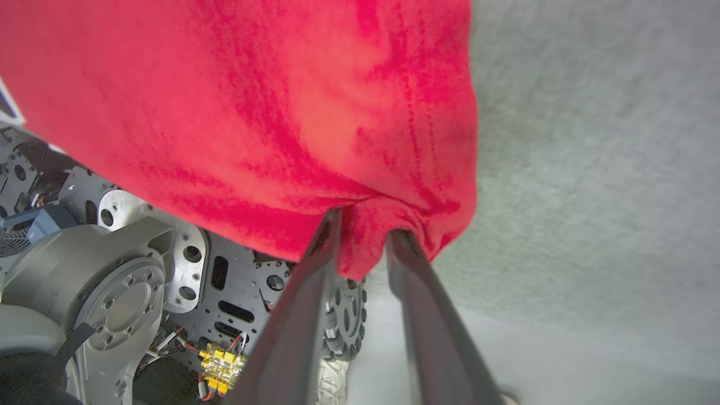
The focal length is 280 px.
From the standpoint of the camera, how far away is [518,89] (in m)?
0.09

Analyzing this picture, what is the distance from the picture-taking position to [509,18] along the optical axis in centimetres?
7.9

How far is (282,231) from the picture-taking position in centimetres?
12.7
